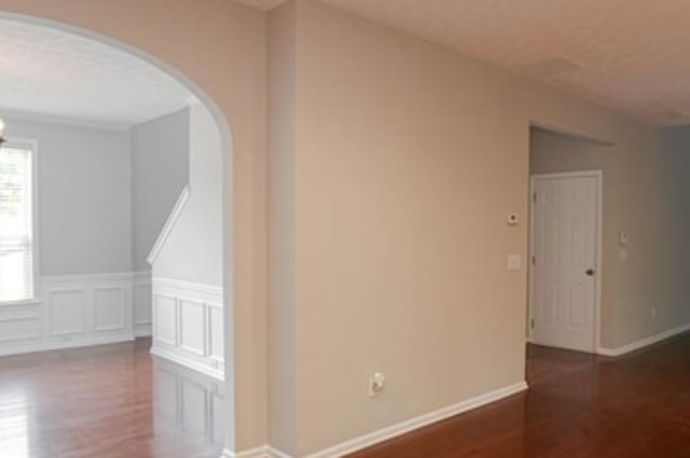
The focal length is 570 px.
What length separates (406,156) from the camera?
3931 millimetres

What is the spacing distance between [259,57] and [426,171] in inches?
53.8

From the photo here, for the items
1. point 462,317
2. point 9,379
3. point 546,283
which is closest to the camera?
point 462,317

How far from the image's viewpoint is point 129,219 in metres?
7.92

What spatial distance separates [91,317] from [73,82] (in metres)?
3.20

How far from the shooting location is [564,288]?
21.5 ft

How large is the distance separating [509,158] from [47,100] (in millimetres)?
4905

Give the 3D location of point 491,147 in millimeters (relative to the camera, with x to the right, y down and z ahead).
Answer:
(1209, -662, 4565)

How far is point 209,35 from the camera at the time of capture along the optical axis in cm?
340

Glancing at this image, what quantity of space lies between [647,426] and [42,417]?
4524 millimetres

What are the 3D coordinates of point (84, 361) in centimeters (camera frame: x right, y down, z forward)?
(-285, 147, 643)

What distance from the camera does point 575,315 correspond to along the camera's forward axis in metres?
6.44

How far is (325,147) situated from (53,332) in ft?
17.5

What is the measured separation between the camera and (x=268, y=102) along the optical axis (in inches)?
142

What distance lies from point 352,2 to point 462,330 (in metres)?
2.49

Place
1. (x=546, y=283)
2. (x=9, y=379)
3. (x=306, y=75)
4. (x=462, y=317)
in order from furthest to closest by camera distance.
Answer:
(x=546, y=283), (x=9, y=379), (x=462, y=317), (x=306, y=75)

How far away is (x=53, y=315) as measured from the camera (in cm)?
720

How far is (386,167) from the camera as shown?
3.81 m

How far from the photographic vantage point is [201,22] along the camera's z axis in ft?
11.1

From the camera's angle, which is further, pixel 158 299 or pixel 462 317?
pixel 158 299

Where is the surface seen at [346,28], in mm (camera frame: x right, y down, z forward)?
(24, -1251, 3595)

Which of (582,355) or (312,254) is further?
(582,355)

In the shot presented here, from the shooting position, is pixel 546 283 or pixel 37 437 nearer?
pixel 37 437
